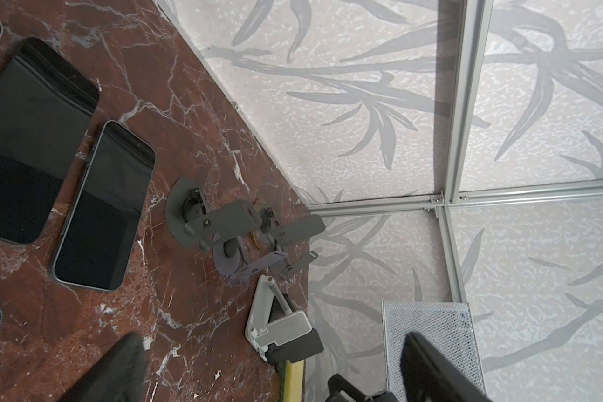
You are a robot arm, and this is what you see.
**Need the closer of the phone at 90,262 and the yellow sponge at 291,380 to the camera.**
The phone is nearer.

